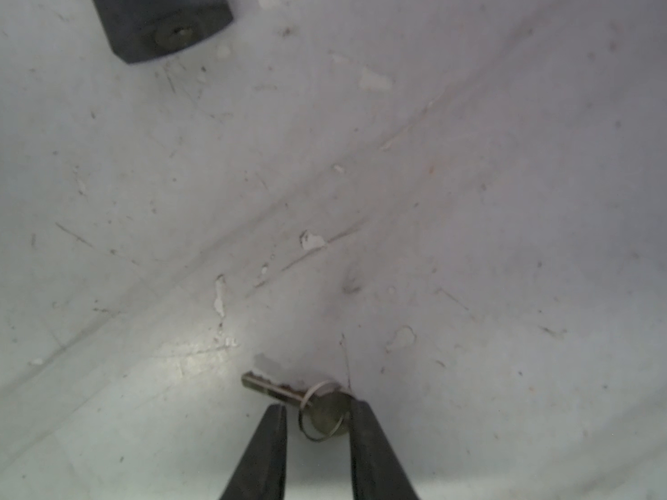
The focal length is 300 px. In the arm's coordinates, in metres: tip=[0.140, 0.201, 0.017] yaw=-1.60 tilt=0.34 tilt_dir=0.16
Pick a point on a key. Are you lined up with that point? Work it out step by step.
Key: pixel (328, 404)
Spot straight below the gripper: (313, 408)
Offset right in the image ≈ 0.005 m
Offset up in the image ≈ 0.001 m
Image right, in the arm's axes = (cos(yaw), sin(yaw)) = (cos(-1.60), sin(-1.60)) = (-0.029, -1.000)
Image up, in the arm's axes = (-sin(yaw), cos(yaw)) = (1.000, -0.029)
Move = offset right × image right + offset up × image up = 0.005 × (-0.029, -1.000) + 0.001 × (1.000, -0.029) = (0.001, -0.005) m
Target = tip + move = (0.140, 0.201) + (0.001, -0.005) = (0.141, 0.196) m
Length of the move = √(0.001² + (-0.005)²) = 0.005 m
Lined up (within 0.02 m)? 0.005 < 0.02, so yes
